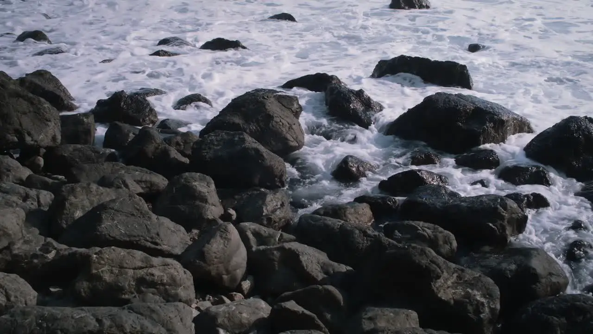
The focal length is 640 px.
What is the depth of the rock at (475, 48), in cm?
1343.0
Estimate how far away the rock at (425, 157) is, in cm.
804.7
